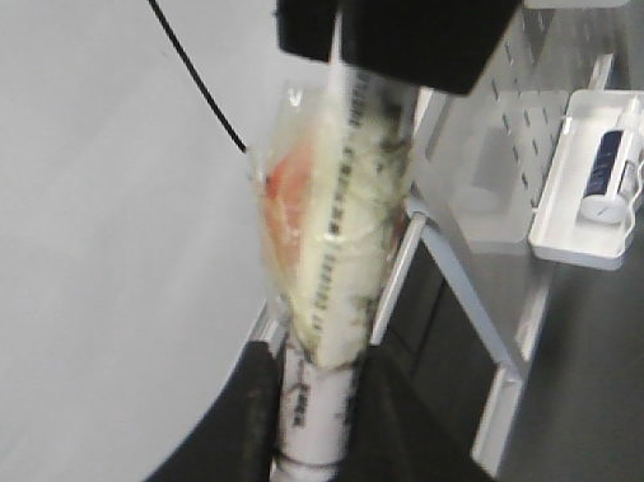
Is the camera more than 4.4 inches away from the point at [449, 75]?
No
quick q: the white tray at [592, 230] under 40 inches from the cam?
Yes
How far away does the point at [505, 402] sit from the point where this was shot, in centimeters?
60.9 centimeters
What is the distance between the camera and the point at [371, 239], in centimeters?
9.0 centimeters
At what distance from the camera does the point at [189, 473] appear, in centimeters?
7.4 centimeters
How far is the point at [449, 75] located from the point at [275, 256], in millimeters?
38 millimeters
